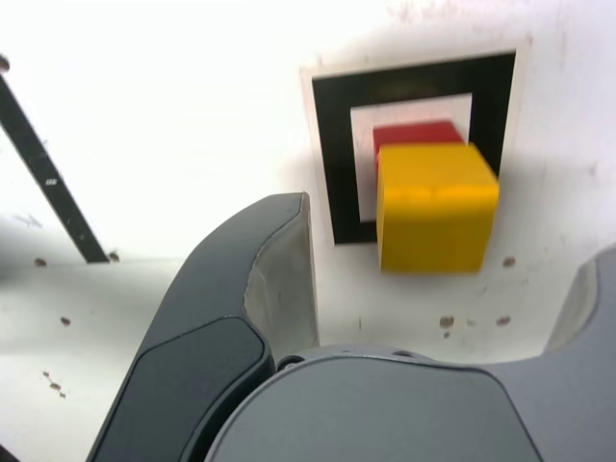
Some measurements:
is the red cube located at (412, 134) closer than 8 centimetres to the camera
Yes or no? Answer: No
is the yellow cube located at (435, 205) closer than 5 centimetres to the camera
Yes or no? Answer: No
is the spot at (459, 60) closer than 8 centimetres to the camera
Yes or no? Answer: No
